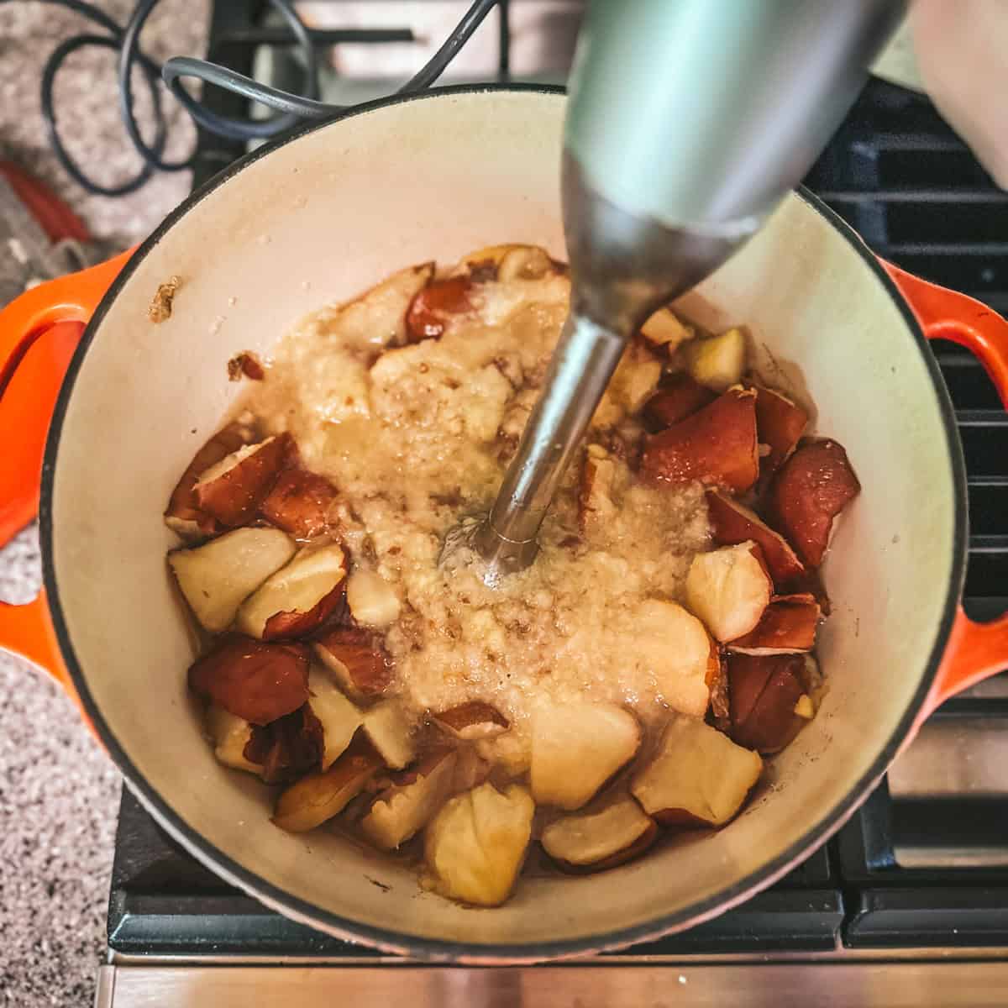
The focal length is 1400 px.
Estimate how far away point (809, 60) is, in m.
0.320
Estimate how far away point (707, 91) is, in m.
0.325
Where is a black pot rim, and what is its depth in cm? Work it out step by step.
Location: (442, 946)
Opposite edges: (39, 522), (907, 734)
Apparent span = √((907 − 39)² + (734 − 522)²) = 894 px
Real span ≈ 28.4 cm
Depth = focal length × real span ÷ apparent span = 1400 × 28.4 ÷ 894 = 44.5 cm
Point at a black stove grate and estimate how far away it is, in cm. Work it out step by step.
Location: (255, 929)
Opposite edges: (109, 904), (840, 924)
Apparent span = √((840 − 109)² + (924 − 904)²) = 731 px
Real span ≈ 27.1 cm
Depth = focal length × real span ÷ apparent span = 1400 × 27.1 ÷ 731 = 51.9 cm
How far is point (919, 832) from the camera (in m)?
0.537
